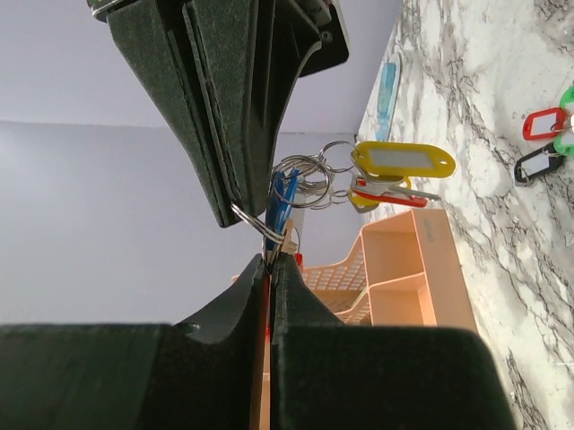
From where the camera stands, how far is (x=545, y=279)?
269 mm

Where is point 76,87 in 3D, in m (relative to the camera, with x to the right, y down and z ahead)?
(-0.467, -0.290, 0.760)

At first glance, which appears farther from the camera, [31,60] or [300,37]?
[31,60]

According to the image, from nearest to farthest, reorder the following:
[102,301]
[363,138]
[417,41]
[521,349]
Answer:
[521,349] < [417,41] < [102,301] < [363,138]

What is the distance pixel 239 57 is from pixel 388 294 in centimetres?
37.5

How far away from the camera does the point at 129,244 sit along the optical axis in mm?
724

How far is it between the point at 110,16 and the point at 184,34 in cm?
2.6

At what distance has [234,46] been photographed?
0.106 m

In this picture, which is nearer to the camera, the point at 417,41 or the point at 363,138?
the point at 417,41

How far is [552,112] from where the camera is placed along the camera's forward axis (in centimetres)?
25.8

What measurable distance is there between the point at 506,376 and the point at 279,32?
1.090ft

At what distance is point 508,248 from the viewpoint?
1.020 ft

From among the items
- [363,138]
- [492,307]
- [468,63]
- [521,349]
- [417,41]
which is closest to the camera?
[521,349]

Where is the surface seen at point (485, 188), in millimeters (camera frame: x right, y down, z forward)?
(194, -31, 347)

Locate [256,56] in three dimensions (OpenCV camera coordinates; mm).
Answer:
(-12, -58, 123)

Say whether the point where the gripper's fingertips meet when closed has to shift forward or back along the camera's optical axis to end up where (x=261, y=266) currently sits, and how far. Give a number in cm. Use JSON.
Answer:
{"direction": "back", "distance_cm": 2.3}

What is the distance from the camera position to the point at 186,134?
11.7 centimetres

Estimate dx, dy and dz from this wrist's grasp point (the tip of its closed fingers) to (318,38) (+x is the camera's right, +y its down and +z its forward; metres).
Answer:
(0.022, -0.112, 0.030)

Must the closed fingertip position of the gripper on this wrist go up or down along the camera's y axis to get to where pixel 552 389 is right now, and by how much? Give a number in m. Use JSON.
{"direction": "down", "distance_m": 0.108}

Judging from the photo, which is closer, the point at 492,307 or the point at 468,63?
the point at 492,307

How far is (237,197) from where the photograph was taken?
0.392 feet

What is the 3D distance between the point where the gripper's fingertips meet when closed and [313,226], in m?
0.626

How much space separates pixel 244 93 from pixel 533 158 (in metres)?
0.268

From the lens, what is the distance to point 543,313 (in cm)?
27.1

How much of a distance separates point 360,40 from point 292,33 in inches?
23.72

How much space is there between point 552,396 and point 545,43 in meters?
0.272

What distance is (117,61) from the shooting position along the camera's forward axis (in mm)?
702
